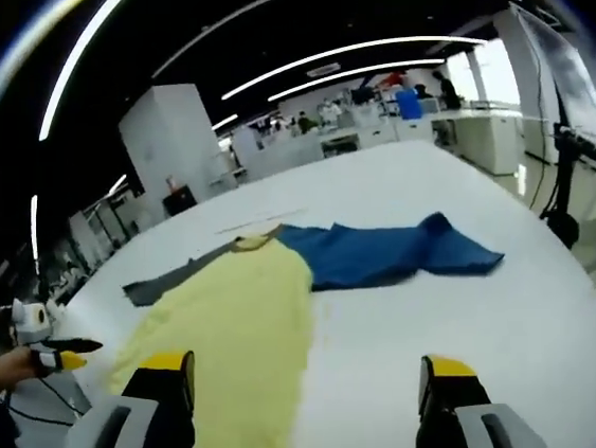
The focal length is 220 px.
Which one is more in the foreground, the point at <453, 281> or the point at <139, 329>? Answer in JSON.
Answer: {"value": "point at <453, 281>"}
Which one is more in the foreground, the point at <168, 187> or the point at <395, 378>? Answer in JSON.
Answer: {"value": "point at <395, 378>"}
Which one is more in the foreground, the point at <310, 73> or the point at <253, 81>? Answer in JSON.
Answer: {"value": "point at <253, 81>"}
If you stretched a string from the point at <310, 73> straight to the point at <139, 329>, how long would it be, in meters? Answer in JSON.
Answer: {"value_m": 6.80}
